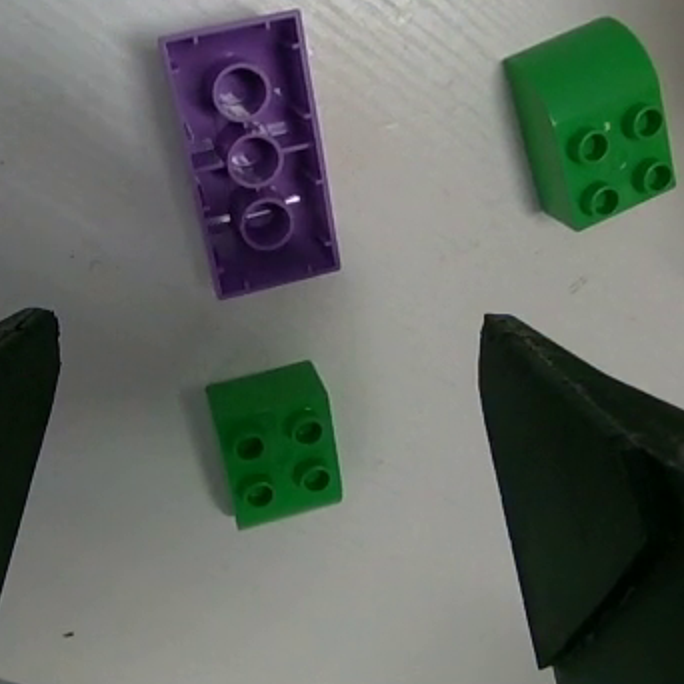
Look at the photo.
Q: Which side of the rounded green lego at (591,125) is the inner side, facing the small green lego at (275,445), in the image, right or left?
A: Left
Q: Someone faces the lens and wants the upturned purple lego at (255,179). Starting from the rounded green lego at (591,125), which way should they reach, their right or left?
A: Right
